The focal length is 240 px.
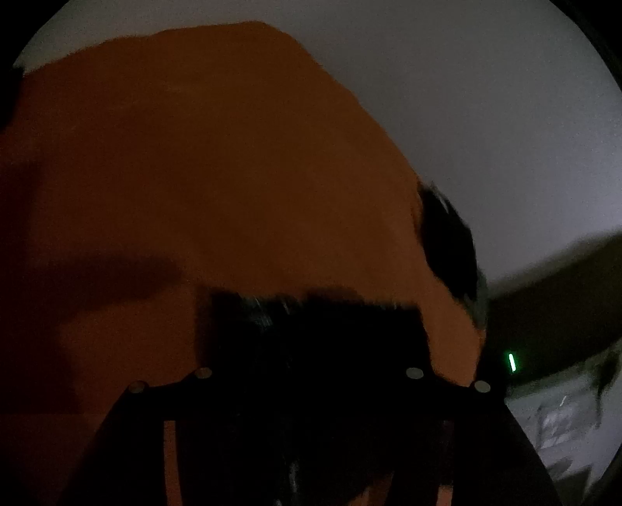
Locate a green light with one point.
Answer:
(512, 362)

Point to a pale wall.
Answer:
[466,97]

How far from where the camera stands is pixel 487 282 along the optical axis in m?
1.145
